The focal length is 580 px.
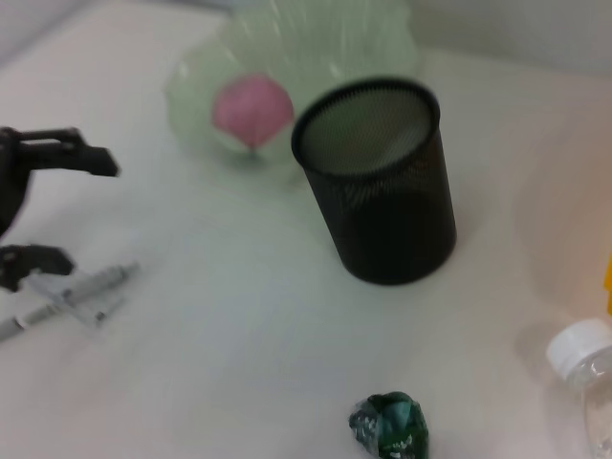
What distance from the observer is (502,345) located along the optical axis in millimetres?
322

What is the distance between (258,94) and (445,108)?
15.0cm

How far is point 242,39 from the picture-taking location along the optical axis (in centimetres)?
55.3

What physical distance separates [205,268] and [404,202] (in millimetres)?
176

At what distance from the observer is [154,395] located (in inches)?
14.41

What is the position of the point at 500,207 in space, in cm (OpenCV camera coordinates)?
(12.5, -1.5, 38.6)

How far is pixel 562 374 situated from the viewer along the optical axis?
0.281m

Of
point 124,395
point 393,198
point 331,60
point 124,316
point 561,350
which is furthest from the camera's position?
point 331,60

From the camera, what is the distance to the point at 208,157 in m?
0.516

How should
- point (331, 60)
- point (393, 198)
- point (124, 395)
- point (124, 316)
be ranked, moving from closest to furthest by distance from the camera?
point (393, 198)
point (124, 395)
point (124, 316)
point (331, 60)

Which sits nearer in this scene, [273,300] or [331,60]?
[273,300]

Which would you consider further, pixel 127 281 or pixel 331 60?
pixel 331 60

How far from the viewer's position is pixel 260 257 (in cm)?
41.8

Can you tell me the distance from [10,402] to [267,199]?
228 millimetres

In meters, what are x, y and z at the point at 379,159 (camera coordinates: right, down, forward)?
(0.044, -0.047, 0.382)

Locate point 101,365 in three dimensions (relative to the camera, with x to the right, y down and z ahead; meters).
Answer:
(-0.142, 0.091, 0.394)

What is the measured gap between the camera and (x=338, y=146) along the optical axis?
1.198ft

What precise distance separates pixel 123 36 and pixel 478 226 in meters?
0.552

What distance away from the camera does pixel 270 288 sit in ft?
1.300

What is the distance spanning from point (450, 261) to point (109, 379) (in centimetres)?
23.5

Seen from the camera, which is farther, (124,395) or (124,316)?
(124,316)

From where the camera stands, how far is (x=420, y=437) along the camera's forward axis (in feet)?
0.921

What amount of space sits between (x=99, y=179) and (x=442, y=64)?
0.327m
